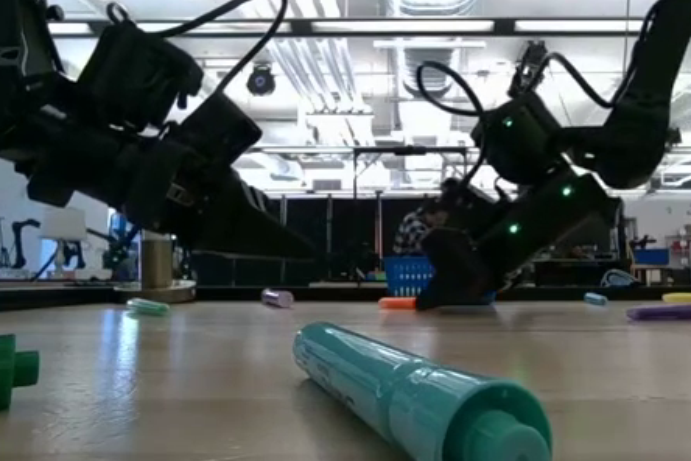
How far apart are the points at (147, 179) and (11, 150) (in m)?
0.159
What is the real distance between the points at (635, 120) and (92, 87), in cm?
43.4
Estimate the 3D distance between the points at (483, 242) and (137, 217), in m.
0.296
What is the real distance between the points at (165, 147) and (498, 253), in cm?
29.4
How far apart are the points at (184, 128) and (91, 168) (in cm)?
7.1
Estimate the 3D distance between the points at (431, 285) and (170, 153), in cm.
28.3
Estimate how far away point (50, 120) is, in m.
0.392
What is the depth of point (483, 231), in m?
0.491
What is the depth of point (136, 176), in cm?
29.8
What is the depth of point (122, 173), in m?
0.365
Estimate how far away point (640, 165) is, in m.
0.432
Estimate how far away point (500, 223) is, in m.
0.479
